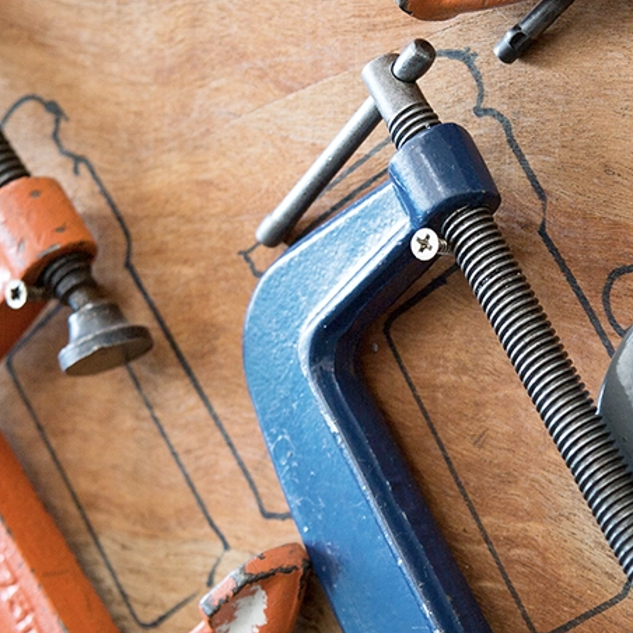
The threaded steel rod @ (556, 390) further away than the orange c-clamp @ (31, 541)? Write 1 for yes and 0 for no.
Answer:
0
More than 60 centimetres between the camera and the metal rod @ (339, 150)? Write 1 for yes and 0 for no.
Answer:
0
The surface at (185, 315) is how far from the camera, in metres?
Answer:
That's 0.426 metres.
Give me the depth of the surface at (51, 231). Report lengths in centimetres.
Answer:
40.9 centimetres from the camera.
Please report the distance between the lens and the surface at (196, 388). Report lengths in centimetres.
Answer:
42.5 centimetres.
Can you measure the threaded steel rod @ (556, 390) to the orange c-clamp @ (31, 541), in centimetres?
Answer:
Just about 17.5 centimetres.
